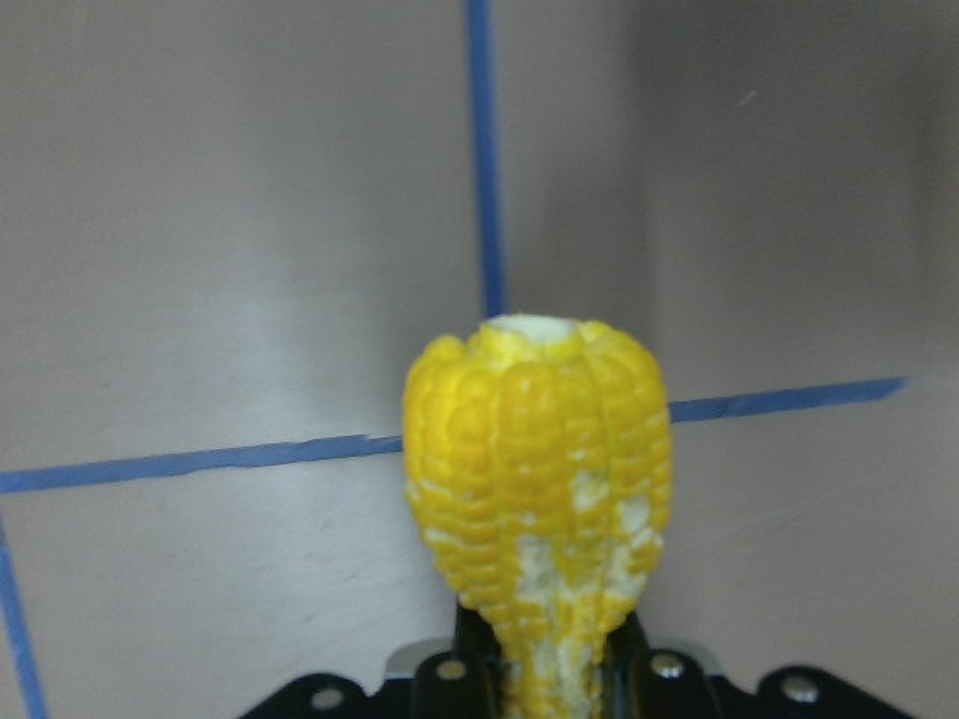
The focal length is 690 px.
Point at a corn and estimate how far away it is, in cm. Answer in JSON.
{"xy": [537, 420], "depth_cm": 13.8}
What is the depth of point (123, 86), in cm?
30.0
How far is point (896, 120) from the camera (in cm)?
31.9
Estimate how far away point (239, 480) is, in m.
0.339
